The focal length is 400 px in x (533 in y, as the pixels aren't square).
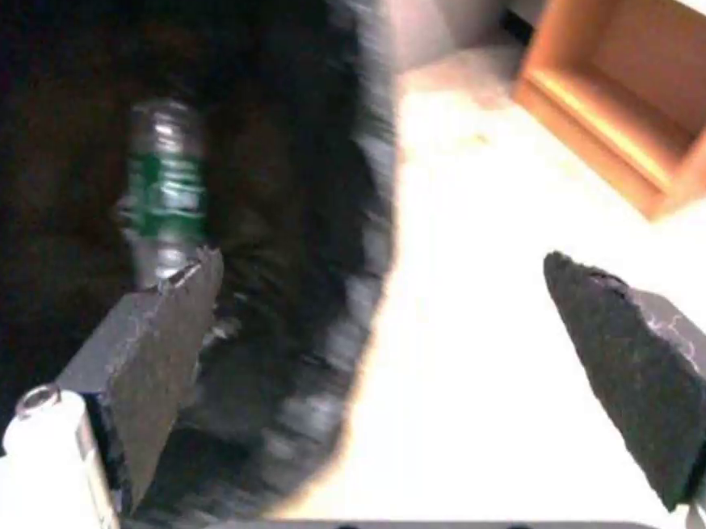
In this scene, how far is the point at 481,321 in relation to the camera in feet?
1.80

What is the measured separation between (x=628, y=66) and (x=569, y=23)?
17.3cm

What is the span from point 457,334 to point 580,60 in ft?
2.62

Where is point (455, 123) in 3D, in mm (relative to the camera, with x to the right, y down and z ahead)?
(225, -231, 869)

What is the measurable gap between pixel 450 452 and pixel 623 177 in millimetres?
684

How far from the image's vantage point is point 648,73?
92.5cm

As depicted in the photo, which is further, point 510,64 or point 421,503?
point 510,64

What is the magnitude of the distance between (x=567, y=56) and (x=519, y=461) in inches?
33.52

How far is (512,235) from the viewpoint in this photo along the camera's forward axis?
68.2 centimetres

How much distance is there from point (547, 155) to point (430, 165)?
1.018 ft

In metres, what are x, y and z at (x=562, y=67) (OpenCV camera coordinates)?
(0.528, -0.372, 0.994)

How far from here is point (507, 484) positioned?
424 mm

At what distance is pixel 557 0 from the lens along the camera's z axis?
35.10 inches

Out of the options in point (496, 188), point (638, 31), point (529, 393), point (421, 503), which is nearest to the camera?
point (421, 503)

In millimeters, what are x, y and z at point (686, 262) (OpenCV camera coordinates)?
(633, -2, 748)

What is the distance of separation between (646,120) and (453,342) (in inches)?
28.47

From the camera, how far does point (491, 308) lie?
571 millimetres

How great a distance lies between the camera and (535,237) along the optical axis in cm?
69.4

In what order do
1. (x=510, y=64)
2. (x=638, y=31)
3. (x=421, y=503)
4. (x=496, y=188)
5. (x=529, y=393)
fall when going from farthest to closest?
1. (x=510, y=64)
2. (x=638, y=31)
3. (x=496, y=188)
4. (x=529, y=393)
5. (x=421, y=503)

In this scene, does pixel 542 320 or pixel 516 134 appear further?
pixel 516 134

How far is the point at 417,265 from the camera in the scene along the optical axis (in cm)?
58.9

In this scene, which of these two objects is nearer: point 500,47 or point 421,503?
point 421,503

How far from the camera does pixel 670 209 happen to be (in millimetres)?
822
